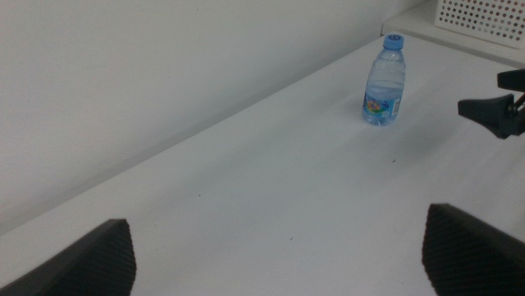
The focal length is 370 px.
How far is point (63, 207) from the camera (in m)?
0.575
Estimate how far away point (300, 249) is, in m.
0.498
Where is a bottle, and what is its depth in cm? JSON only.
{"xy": [385, 80], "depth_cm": 64.8}
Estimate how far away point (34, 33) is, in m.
0.498
